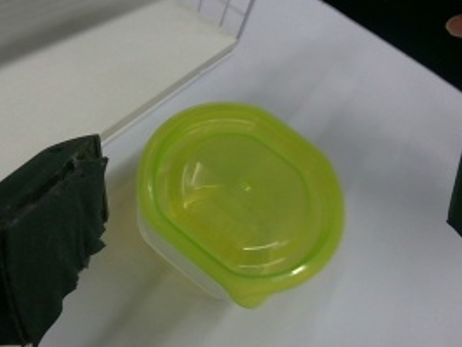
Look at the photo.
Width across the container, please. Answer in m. 0.099
